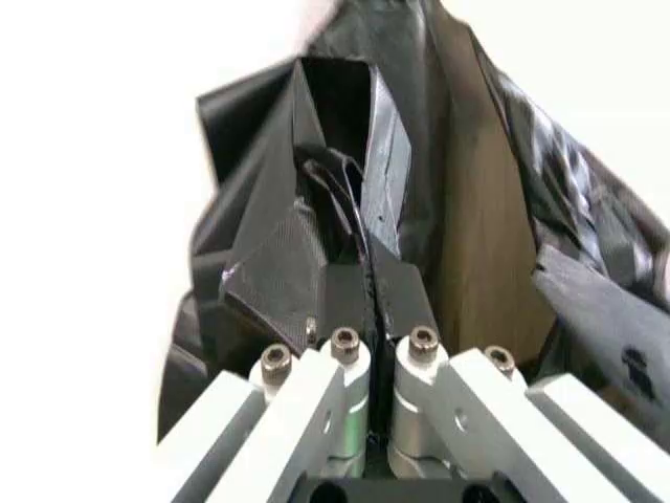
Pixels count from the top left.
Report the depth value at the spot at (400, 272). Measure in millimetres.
124 mm
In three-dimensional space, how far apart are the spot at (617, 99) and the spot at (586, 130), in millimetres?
52 mm
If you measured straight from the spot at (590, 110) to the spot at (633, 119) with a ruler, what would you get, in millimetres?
83 mm
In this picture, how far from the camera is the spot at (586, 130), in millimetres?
333 mm
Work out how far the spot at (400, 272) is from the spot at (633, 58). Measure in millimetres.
390 mm
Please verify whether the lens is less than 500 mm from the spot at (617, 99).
yes
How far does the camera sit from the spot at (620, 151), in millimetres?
366 mm
